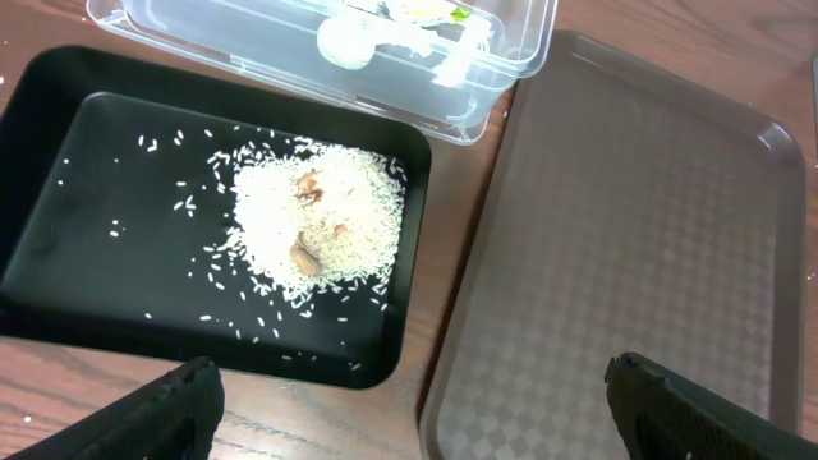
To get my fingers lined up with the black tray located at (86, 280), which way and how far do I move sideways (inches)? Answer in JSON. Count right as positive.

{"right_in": -8.6}

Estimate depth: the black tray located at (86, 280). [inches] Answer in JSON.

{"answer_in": 10.9}

